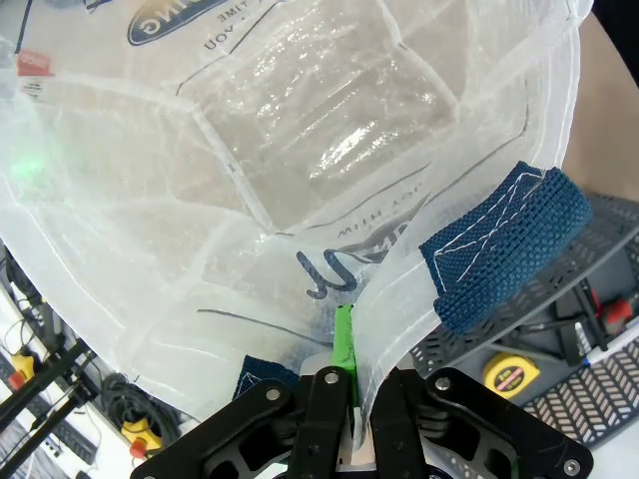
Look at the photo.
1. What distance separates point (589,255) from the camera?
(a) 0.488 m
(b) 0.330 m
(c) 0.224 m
c
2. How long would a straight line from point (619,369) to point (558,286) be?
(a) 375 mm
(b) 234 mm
b
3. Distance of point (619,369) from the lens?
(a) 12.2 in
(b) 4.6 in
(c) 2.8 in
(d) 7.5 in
a
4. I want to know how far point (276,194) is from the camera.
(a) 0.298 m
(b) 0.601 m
a
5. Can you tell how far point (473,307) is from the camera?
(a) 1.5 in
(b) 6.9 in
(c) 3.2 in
c
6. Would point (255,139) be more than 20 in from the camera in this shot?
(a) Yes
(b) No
b
